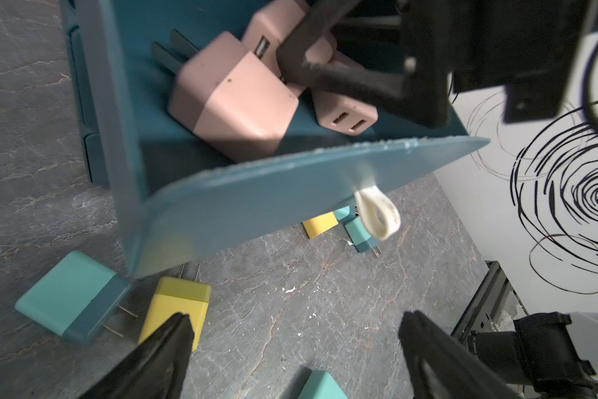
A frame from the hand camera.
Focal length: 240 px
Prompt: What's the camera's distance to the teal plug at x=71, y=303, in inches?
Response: The camera is 6.1 in from the teal plug at x=71, y=303.

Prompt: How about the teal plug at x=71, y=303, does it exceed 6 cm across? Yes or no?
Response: No

